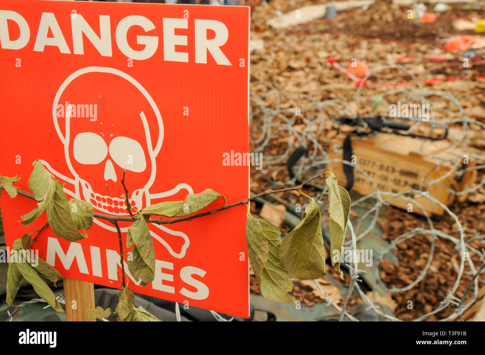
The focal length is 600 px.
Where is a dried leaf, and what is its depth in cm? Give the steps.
Pixel: (337, 219)
Endpoints: (332, 174), (342, 278)
Apparent size = sqrt((342 - 332)^2 + (278 - 174)^2) = 104 px
Physical size ≈ 10.5 cm
Depth = focal length * physical size / apparent size = 600 * 10.5 / 104 = 60.6 cm
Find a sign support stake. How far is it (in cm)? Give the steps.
Pixel: (78, 300)
Endpoints: (77, 280), (79, 321)
Apparent size = sqrt((79 - 77)^2 + (321 - 280)^2) = 41 px
Physical size ≈ 5.4 cm
Depth = focal length * physical size / apparent size = 600 * 5.4 / 41 = 79.0 cm
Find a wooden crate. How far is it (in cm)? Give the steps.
Pixel: (402, 169)
Endpoints: (328, 152), (472, 182)
Apparent size = sqrt((472 - 328)^2 + (182 - 152)^2) = 147 px
Physical size ≈ 36.7 cm
Depth = focal length * physical size / apparent size = 600 * 36.7 / 147 = 149.8 cm
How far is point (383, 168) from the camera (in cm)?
149.3
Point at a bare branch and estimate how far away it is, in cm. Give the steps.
Pixel: (121, 253)
Endpoints: (116, 221), (124, 287)
Apparent size = sqrt((124 - 116)^2 + (287 - 221)^2) = 66 px
Physical size ≈ 7.9 cm
Depth = focal length * physical size / apparent size = 600 * 7.9 / 66 = 71.8 cm
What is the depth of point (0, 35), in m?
0.692
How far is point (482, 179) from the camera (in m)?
1.608
